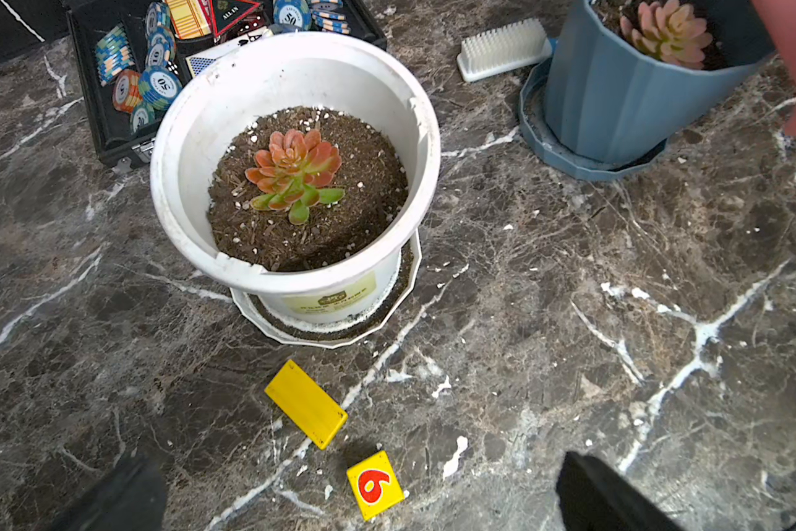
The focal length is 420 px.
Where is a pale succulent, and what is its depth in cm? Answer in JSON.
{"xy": [672, 36], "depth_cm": 30.8}
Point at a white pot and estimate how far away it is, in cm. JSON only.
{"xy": [317, 70], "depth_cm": 28.0}
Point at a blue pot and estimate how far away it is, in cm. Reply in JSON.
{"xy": [623, 98], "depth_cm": 30.0}
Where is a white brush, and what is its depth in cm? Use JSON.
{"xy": [511, 46], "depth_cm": 40.7}
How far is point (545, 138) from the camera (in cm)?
39.5
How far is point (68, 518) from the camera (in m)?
0.074
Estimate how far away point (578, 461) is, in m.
0.090
